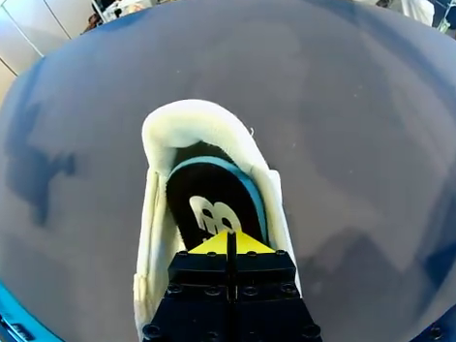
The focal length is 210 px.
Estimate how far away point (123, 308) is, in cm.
14.4
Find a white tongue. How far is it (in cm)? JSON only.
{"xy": [179, 124], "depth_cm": 7.6}
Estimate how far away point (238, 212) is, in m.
0.099
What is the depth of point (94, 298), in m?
0.147
